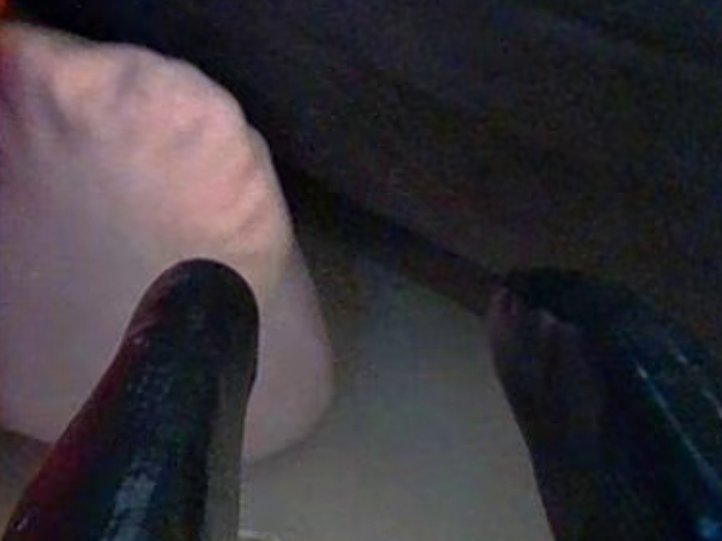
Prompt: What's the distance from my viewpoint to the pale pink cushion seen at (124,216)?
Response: about 243 mm

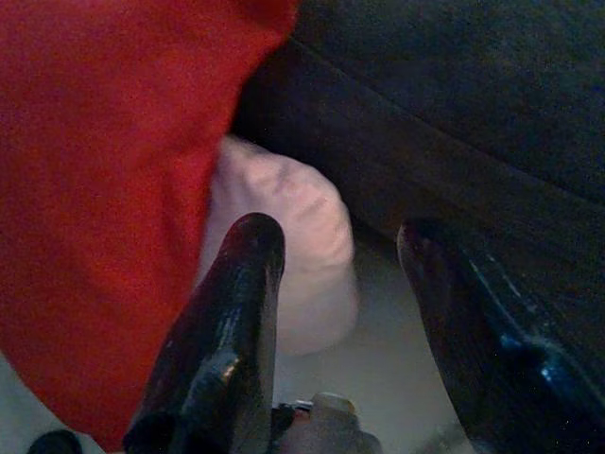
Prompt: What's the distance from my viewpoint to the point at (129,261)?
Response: about 217 mm

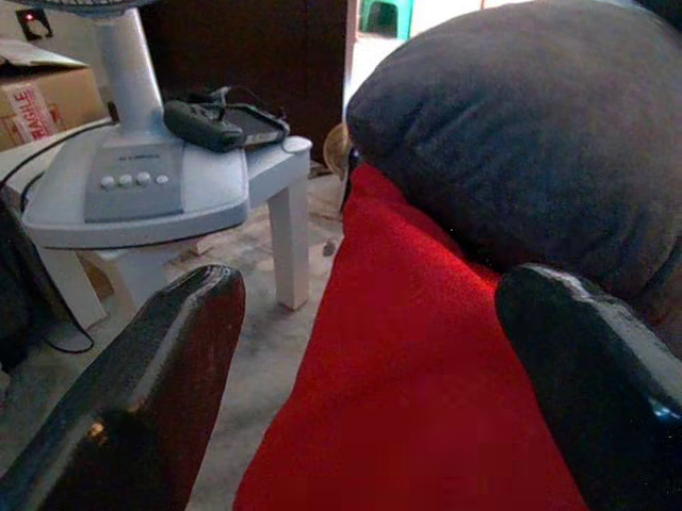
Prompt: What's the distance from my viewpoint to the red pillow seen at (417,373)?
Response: about 241 mm

